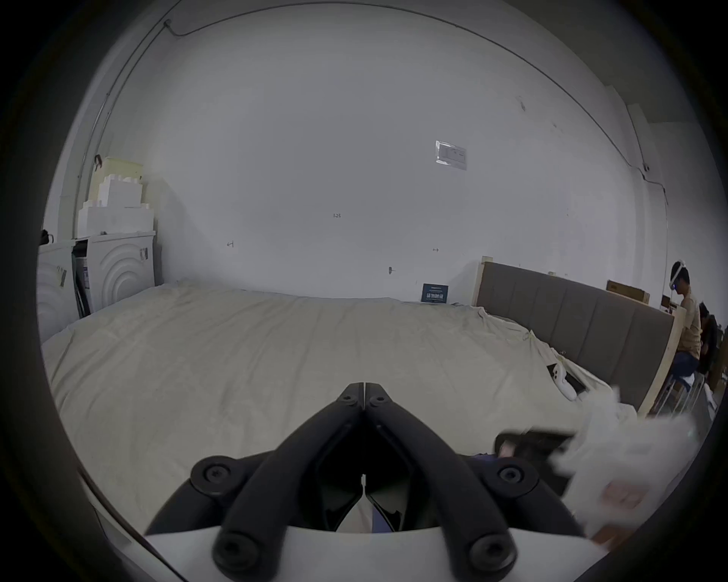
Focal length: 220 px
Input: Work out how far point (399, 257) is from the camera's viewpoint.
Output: Roughly 1245 millimetres.
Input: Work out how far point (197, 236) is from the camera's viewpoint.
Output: Roughly 1084 millimetres.
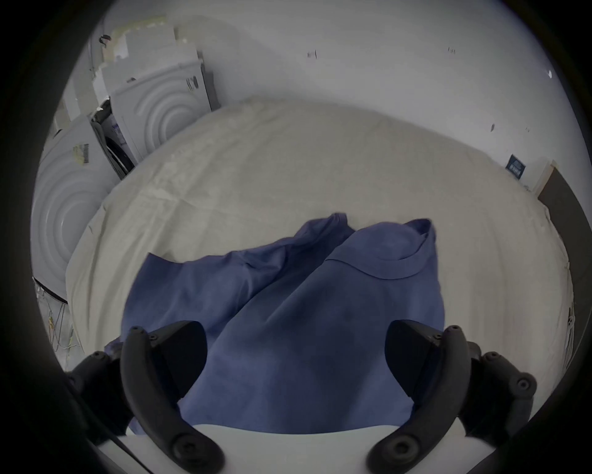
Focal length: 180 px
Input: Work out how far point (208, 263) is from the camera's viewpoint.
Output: Roughly 187 millimetres.
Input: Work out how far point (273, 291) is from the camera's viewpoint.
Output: Roughly 160 millimetres.
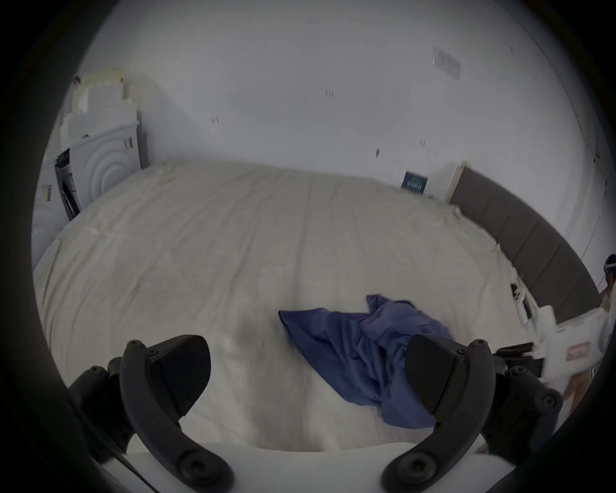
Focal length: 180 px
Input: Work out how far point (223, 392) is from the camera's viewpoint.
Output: Roughly 163 millimetres.
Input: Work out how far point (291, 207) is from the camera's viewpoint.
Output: Roughly 541 millimetres.
